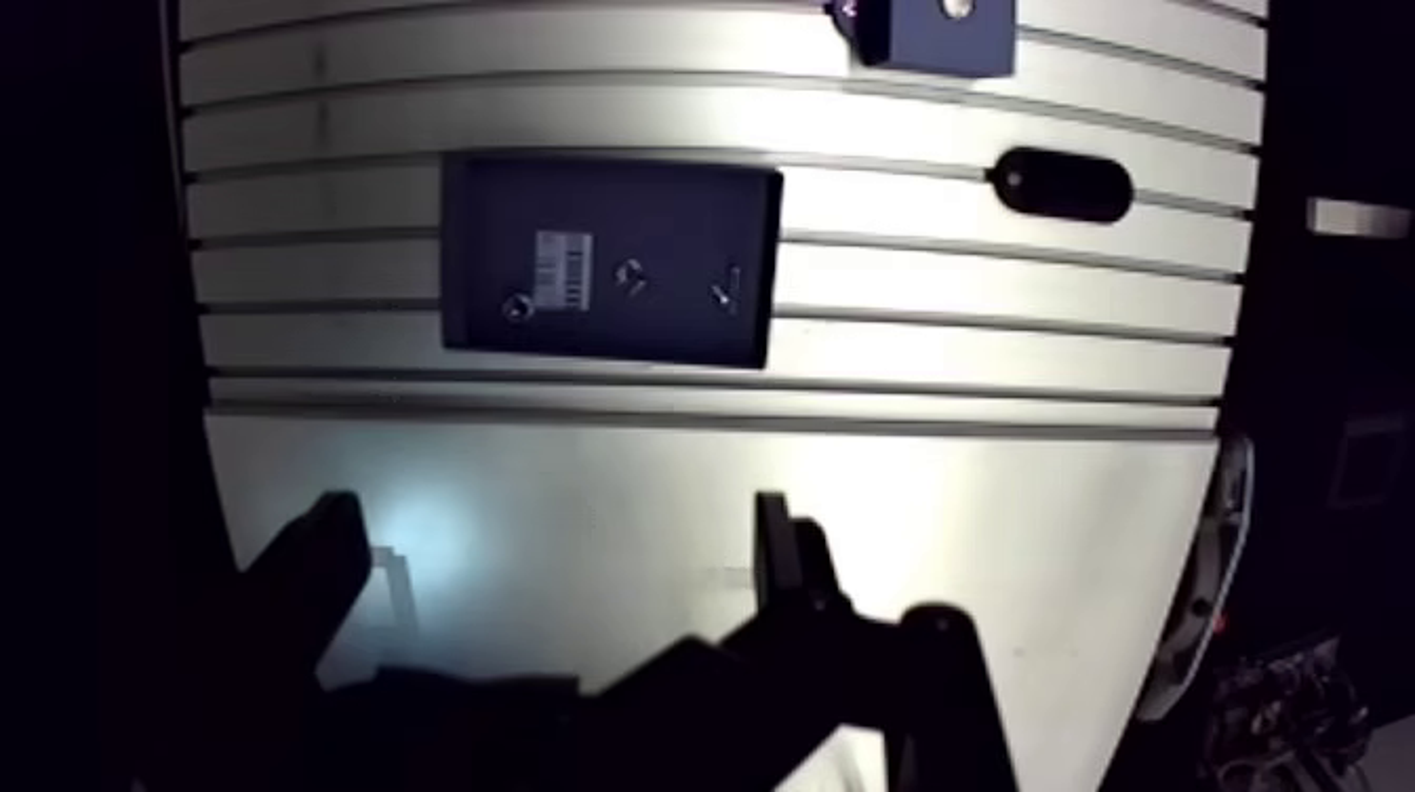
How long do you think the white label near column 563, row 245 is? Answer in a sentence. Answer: End to end, the white label near column 563, row 245 spans about 5.1 cm.
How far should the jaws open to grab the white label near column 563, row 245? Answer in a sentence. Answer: The white label near column 563, row 245 has a width of 3.6 cm.
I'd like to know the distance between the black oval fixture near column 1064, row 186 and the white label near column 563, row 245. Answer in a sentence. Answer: distance from the black oval fixture near column 1064, row 186 to the white label near column 563, row 245 is roughly 32.8 cm
